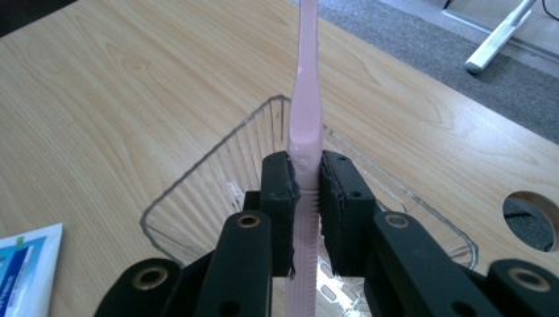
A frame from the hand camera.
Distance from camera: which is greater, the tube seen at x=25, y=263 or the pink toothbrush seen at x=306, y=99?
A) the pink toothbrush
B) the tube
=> B) the tube
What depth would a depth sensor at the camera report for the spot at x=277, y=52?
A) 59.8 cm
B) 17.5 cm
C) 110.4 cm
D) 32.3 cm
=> D) 32.3 cm
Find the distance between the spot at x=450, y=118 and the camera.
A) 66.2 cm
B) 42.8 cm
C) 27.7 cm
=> C) 27.7 cm
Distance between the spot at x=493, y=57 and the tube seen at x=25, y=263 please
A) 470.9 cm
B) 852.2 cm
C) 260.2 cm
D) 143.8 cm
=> D) 143.8 cm
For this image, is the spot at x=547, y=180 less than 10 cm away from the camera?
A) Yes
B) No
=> B) No
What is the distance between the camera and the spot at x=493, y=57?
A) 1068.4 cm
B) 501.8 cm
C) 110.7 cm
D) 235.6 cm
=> C) 110.7 cm
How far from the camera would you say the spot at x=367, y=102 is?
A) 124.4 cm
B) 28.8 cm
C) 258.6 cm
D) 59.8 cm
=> B) 28.8 cm
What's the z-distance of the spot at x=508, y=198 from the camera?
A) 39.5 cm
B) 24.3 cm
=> B) 24.3 cm
